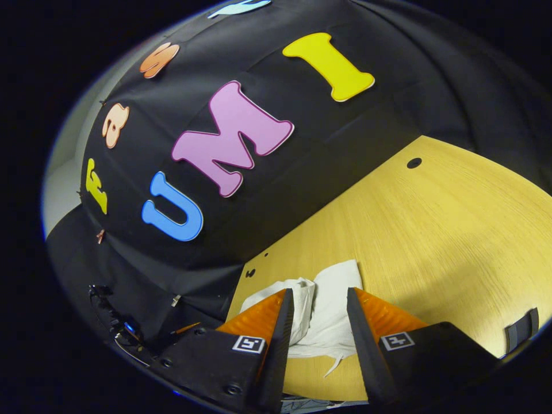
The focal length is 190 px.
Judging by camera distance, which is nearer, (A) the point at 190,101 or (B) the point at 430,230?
(B) the point at 430,230

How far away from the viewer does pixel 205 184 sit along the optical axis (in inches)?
24.67

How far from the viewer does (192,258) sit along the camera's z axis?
2.788 feet

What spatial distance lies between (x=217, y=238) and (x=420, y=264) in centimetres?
75.8

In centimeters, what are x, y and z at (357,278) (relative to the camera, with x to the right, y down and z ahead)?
(16.6, 17.2, 33.1)

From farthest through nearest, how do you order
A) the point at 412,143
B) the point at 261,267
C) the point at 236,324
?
the point at 261,267, the point at 412,143, the point at 236,324

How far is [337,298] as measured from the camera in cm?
32.4

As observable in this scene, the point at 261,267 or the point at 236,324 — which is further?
the point at 261,267

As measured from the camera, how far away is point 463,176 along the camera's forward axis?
0.26 meters

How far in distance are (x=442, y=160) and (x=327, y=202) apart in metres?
0.46

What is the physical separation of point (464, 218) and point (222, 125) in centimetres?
68.2

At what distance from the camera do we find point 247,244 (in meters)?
0.83

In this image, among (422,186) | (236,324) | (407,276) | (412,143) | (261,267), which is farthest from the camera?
(261,267)

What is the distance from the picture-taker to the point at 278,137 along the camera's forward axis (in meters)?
0.55

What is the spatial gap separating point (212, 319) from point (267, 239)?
838mm

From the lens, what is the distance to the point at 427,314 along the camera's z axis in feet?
0.55

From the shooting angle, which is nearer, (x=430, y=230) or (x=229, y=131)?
(x=430, y=230)

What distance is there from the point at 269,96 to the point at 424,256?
61.3cm

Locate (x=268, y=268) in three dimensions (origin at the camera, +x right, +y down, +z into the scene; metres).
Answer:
(-0.041, 0.297, 0.748)

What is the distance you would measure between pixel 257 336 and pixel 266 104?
58.9cm

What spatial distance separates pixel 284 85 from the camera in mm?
445

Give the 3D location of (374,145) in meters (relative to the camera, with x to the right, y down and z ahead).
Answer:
(0.343, -0.259, 0.560)

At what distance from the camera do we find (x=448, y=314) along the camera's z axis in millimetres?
135
